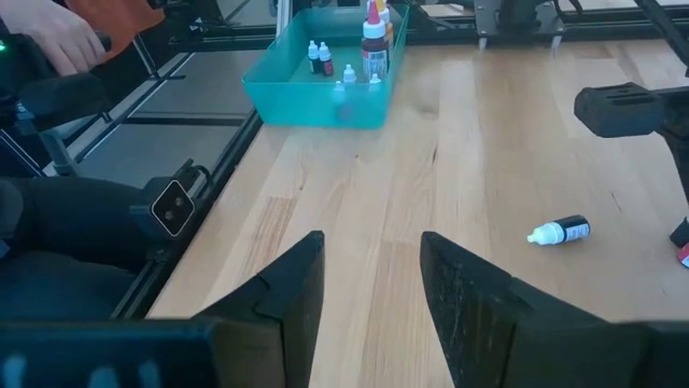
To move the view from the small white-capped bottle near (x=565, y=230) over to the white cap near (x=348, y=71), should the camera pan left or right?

Left

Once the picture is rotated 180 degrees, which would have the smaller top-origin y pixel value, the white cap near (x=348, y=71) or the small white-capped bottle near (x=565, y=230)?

The small white-capped bottle

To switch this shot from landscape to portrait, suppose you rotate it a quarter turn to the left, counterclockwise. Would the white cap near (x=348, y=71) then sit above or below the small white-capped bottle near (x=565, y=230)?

Below

